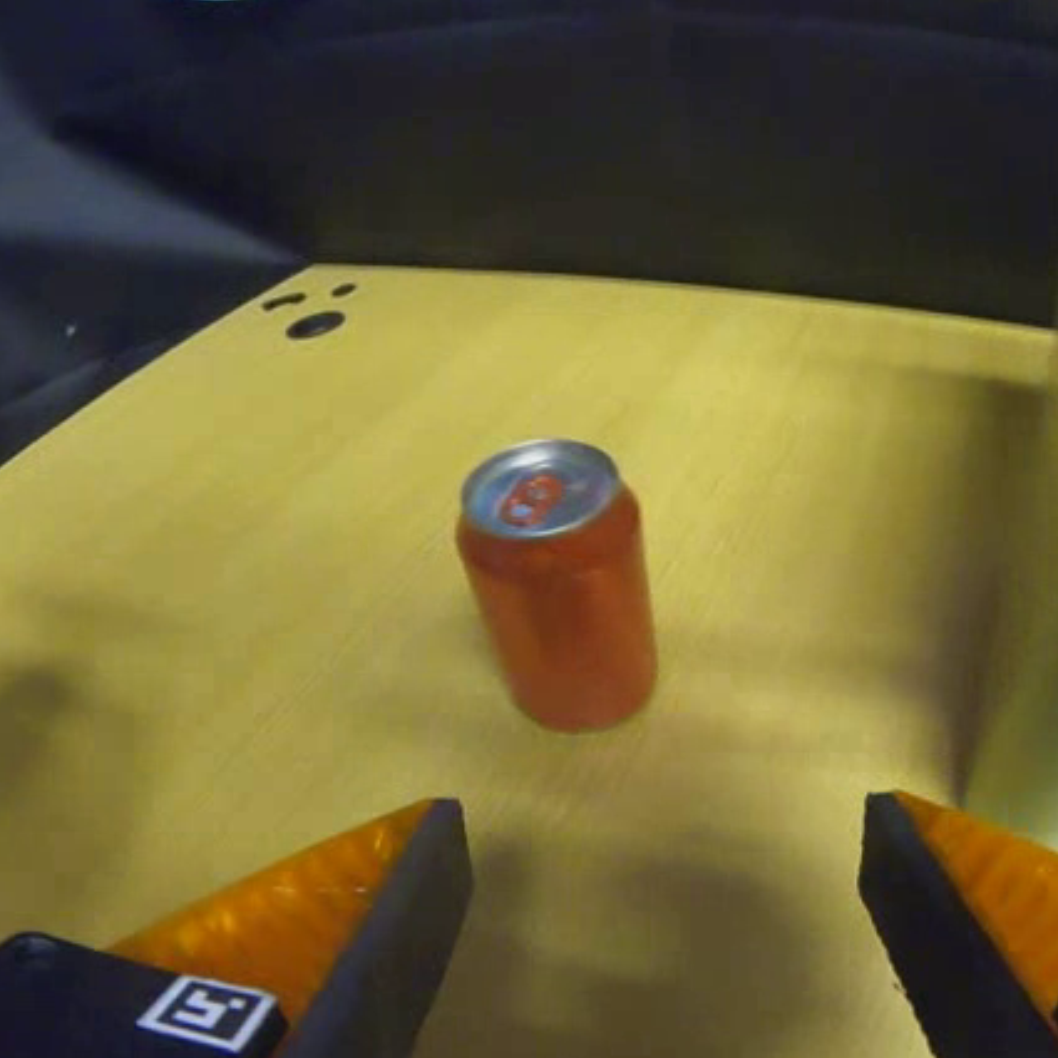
How much jaw opening does the can at (545,532) require?
approximately 58 millimetres
Guess how far the can at (545,532) is from the lens.
approximately 243 millimetres
